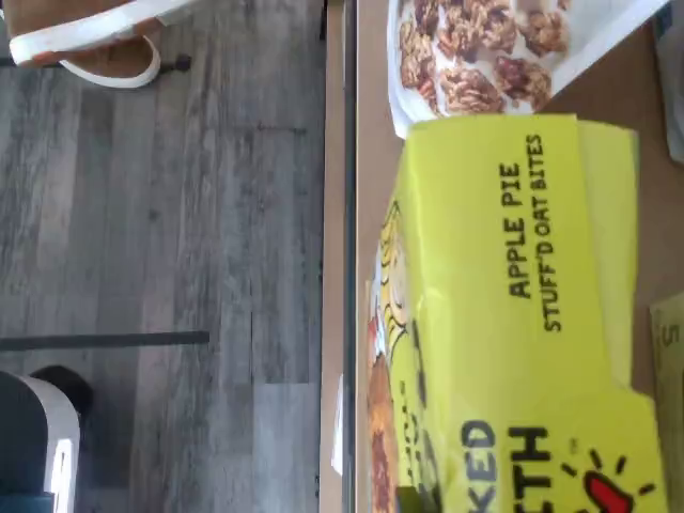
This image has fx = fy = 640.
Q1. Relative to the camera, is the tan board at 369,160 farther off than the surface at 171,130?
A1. no

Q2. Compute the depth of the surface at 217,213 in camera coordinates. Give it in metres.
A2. 1.050 metres

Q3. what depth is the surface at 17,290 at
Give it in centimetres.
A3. 99.5 centimetres

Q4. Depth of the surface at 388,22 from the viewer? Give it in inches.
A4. 12.0 inches

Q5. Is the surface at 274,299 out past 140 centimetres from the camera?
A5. no

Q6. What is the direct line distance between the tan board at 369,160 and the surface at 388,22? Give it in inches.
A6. 2.6 inches

